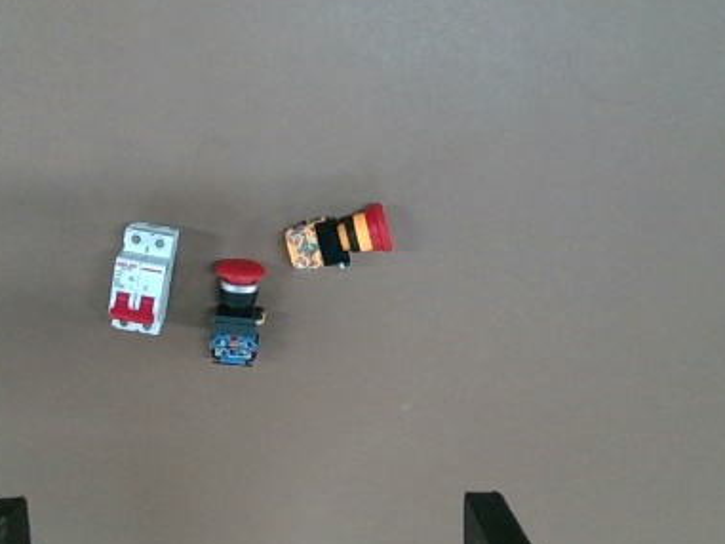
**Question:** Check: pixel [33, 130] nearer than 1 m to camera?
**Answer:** Yep

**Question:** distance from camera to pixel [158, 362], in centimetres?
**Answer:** Approx. 59.0 cm

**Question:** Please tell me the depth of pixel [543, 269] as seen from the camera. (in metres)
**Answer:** Approx. 0.597 m

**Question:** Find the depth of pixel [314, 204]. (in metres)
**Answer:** Approx. 0.569 m

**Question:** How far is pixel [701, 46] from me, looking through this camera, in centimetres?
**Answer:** Approx. 56.5 cm

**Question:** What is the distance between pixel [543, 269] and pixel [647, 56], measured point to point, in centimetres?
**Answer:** Approx. 17.8 cm

